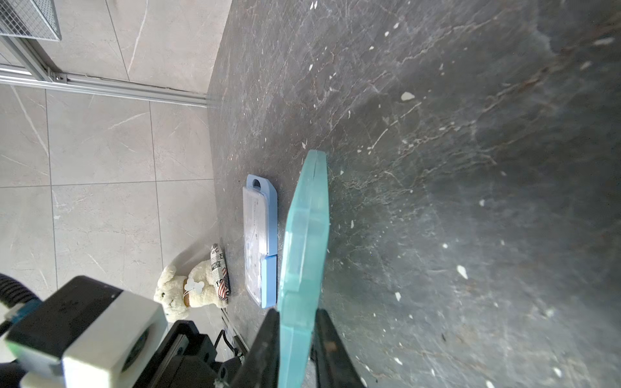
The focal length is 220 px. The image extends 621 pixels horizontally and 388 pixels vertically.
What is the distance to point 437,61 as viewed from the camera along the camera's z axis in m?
0.127

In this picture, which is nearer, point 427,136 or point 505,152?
point 505,152

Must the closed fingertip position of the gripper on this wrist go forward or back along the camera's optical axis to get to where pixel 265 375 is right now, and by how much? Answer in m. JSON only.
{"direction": "back", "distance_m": 0.036}

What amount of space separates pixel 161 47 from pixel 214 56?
0.432 feet

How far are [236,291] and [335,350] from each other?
1.908 ft

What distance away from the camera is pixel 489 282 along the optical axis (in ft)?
0.372

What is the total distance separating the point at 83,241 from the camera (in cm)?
63.5

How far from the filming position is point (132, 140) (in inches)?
28.17

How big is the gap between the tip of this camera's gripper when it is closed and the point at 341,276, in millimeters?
128

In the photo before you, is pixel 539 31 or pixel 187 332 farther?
pixel 187 332

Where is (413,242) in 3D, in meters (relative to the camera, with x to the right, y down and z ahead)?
(0.078, 0.031, 0.148)

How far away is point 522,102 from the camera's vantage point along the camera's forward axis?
0.098 m

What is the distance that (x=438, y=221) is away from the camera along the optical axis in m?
0.132

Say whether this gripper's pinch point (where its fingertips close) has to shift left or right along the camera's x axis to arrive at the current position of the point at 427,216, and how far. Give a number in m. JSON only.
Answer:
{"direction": "right", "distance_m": 0.081}

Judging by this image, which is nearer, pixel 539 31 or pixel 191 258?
pixel 539 31

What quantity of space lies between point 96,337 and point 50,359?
0.043ft

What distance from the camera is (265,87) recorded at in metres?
0.333

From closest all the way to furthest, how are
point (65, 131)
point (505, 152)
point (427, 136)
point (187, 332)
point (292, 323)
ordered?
point (292, 323), point (505, 152), point (427, 136), point (187, 332), point (65, 131)

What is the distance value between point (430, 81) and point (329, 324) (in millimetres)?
138

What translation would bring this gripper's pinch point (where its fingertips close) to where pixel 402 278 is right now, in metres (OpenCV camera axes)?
(0.074, 0.006, 0.061)

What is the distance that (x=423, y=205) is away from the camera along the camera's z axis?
5.48 inches

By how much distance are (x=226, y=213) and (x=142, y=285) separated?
0.373m

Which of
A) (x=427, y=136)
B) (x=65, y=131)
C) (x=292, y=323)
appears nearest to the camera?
(x=292, y=323)

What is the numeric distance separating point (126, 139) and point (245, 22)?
580mm

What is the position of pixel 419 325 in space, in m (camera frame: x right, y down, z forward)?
(0.082, 0.084, 0.148)

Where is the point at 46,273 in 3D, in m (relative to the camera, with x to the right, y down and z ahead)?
(-0.689, 0.202, 0.592)

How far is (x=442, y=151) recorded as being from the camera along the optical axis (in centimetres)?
12.8
